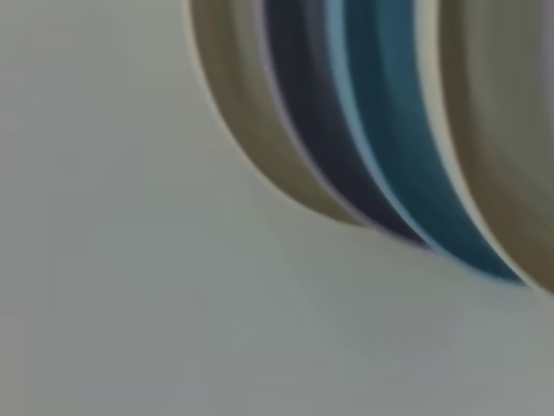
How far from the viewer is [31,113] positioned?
0.449 m

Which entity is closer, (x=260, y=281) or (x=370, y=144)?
(x=370, y=144)

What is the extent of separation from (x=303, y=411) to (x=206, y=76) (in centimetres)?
19.4

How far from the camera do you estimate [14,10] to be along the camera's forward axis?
1.444 ft

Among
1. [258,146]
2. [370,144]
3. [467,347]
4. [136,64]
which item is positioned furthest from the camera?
[467,347]

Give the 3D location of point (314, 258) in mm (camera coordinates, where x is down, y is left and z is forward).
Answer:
(21, -16, 499)

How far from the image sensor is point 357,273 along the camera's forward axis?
50.8 centimetres

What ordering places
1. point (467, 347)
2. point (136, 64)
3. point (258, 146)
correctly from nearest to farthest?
point (258, 146) → point (136, 64) → point (467, 347)

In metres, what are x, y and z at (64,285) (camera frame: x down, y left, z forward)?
(0.030, 0.082, 0.465)

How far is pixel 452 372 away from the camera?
1.765ft

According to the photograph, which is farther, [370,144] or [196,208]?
[196,208]

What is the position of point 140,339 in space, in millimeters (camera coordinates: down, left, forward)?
(53, 54, 479)

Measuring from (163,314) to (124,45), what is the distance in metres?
0.109

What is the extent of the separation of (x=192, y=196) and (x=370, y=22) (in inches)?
7.00

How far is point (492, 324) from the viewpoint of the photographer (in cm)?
54.0

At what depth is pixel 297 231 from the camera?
1.617 feet

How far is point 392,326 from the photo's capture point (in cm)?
52.1

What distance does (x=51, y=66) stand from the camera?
0.448 metres

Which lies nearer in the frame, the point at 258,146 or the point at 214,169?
the point at 258,146

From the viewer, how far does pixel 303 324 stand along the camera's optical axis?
0.504 meters

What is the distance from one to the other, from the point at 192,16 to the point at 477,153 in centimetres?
11.2

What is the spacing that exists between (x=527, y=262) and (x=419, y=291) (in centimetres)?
21.9

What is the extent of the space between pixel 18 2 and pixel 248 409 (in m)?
0.191
